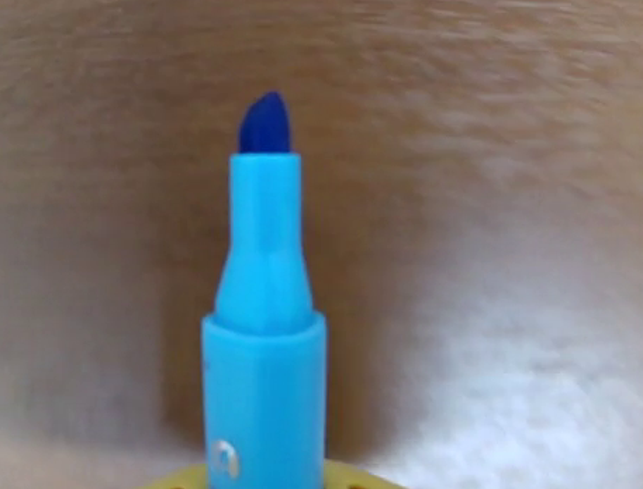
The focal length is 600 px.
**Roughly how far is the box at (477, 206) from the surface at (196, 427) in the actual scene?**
Can't see any box

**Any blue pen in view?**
Yes

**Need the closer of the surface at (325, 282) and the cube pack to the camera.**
Not in the image

